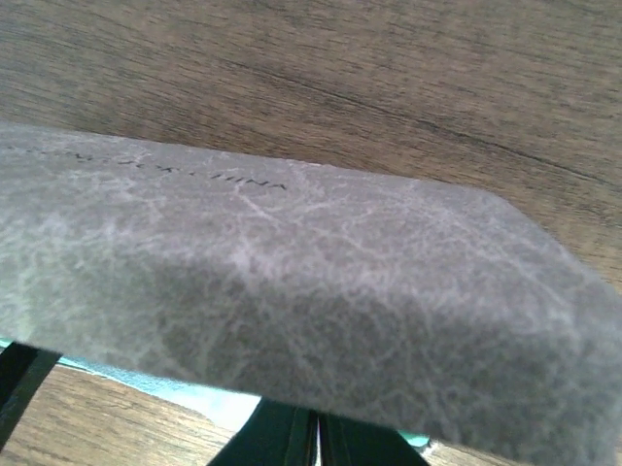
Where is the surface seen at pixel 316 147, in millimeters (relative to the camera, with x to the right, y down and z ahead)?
(2, -27, 118)

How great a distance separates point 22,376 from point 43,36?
11.0cm

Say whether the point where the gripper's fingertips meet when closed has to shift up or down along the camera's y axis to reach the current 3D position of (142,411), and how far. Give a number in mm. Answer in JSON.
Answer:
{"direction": "down", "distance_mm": 37}

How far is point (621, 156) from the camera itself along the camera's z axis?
103 mm

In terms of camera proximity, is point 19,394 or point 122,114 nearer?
point 19,394

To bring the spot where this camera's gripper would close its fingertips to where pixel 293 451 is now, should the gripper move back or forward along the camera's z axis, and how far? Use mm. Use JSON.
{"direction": "back", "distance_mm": 36}

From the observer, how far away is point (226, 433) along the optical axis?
144 millimetres

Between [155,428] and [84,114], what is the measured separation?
123 mm

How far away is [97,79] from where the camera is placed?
128mm

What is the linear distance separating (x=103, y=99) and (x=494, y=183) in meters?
0.130

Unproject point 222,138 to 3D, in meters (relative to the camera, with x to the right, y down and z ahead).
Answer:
(-0.028, -0.031, 0.123)

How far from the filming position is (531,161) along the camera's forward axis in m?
0.108

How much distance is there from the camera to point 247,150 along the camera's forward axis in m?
0.123

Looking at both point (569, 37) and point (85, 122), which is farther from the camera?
point (85, 122)

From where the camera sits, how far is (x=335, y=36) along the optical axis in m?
0.111

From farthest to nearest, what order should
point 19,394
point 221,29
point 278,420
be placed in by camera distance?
point 221,29 > point 19,394 > point 278,420

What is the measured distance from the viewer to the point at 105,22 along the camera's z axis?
0.123 m

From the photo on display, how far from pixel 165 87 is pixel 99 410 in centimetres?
13.0

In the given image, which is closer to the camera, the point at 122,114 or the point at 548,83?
the point at 548,83

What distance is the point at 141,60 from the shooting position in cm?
12.4

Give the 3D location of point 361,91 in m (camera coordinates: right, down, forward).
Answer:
(0.015, -0.042, 0.113)

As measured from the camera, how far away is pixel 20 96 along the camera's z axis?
5.28 inches

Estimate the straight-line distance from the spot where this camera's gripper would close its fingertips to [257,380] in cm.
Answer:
5.9

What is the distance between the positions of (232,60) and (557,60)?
9.3 centimetres

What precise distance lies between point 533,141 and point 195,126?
0.103 m

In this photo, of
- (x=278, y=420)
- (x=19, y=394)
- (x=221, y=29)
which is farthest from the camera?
(x=221, y=29)

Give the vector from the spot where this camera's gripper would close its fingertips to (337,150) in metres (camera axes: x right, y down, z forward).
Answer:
(0.007, -0.060, 0.022)
